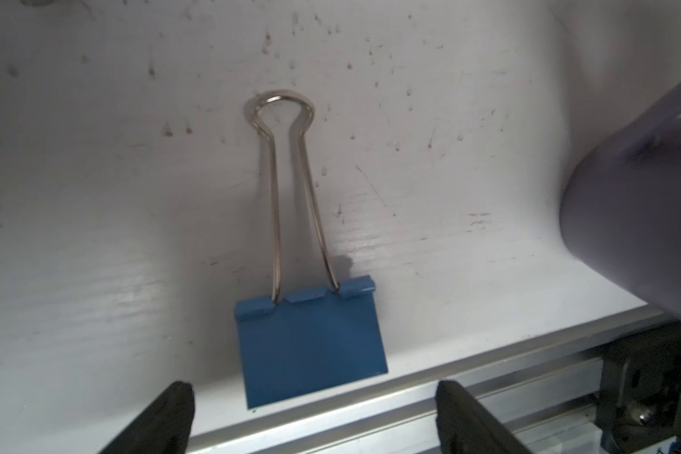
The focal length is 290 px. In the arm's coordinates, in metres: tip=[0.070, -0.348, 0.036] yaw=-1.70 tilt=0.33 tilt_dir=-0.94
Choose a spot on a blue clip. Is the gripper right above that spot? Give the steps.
Blue clip: at (310, 347)
Going straight down, the gripper lands at: (310, 375)
Error right in the image ≈ 0.001 m
Error up in the image ≈ 0.008 m
Image right, in the arm's axes = (cos(yaw), sin(yaw)) = (cos(-1.70), sin(-1.70)) = (-0.129, -0.992)
Image up, in the arm's axes = (-sin(yaw), cos(yaw)) = (0.992, -0.129)
Move = error right · image right + error up · image up = 0.001 · (-0.129, -0.992) + 0.008 · (0.992, -0.129) = (0.008, -0.002) m
Goal = tip + move = (0.070, -0.348) + (0.008, -0.002) = (0.078, -0.350) m
Distance to move = √(0.008² + (-0.002)²) = 0.008 m
Lined up (within 0.02 m)? 0.008 < 0.02, so yes
